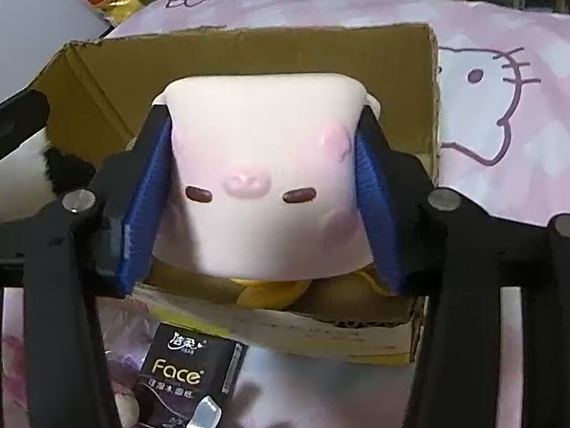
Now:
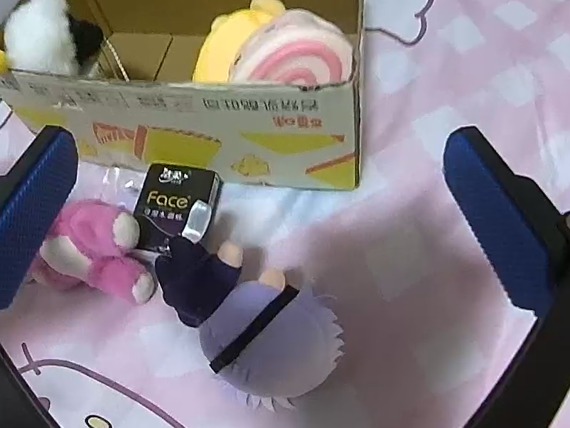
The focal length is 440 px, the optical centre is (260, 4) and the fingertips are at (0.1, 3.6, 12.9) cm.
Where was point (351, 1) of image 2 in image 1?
[424, 117]
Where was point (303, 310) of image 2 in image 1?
out of view
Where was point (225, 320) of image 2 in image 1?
out of view
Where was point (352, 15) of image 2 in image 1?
[425, 131]
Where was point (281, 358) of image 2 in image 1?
out of view
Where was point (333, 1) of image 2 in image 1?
[402, 114]
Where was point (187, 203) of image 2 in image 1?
[199, 381]
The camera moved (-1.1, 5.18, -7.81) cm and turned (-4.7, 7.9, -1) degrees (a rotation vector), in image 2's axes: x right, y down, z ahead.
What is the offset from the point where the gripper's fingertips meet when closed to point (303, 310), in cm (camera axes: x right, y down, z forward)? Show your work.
Same point in image 1: out of view, so can't triangulate
Estimated depth ≈ 16.9 cm
Right of the camera ≈ 2.0 cm
Down from the camera ≈ 14.4 cm
From the fingertips = (right, down, depth) - fingertips = (2.0, 14.4, 16.9) - (0.1, 3.6, 12.9) = (1.9, 10.8, 4.0) cm
Would closing now pinch that exact spot? no
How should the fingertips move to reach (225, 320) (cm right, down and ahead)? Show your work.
Same point in image 1: out of view, so can't triangulate
Estimated depth ≈ 16.8 cm
Right of the camera ≈ -1.7 cm
Down from the camera ≈ 14.9 cm
From the fingertips = (right, down, depth) - fingertips = (-1.7, 14.9, 16.8) - (0.1, 3.6, 12.9) = (-1.8, 11.3, 3.9) cm
Would closing now pinch that exact spot? no
